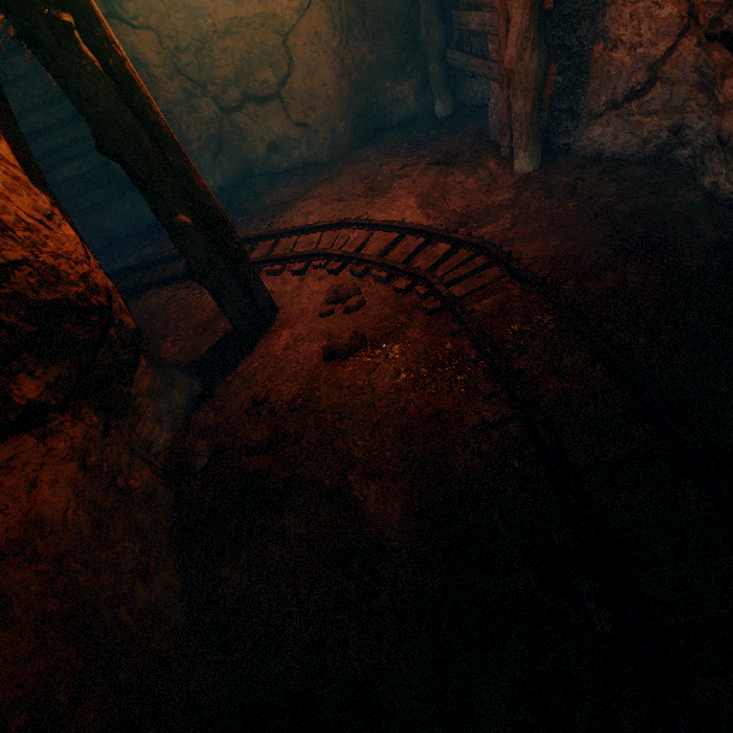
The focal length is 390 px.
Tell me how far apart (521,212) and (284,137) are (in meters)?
5.35

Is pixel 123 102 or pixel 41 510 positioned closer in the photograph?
pixel 41 510

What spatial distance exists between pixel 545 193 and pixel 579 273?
1.80 metres

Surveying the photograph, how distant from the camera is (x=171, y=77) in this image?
21.7ft

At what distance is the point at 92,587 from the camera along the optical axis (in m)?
2.06

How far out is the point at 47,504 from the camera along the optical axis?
6.99ft

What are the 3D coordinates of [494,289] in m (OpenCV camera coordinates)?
(1.24, -0.74, 3.71)

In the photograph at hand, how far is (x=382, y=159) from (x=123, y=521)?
21.5 ft

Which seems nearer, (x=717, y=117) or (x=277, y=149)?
(x=717, y=117)

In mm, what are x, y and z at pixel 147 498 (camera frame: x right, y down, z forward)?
(-1641, 993, 2909)

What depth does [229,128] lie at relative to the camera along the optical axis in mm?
7562

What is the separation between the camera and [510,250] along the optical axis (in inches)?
159

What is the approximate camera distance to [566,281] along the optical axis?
3.48 metres

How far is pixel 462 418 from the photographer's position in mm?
2955

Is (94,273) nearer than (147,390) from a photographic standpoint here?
Yes

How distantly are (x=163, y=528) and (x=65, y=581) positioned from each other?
2.94 feet

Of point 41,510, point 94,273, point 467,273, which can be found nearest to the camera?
point 41,510

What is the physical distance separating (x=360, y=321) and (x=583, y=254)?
7.42 ft

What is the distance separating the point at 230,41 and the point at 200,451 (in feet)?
23.0

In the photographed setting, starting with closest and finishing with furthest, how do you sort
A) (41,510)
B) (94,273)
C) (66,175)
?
(41,510), (94,273), (66,175)

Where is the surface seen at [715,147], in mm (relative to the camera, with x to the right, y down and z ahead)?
(3329, -2087, 3633)

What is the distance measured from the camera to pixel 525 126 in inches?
188

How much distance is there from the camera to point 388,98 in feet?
25.0
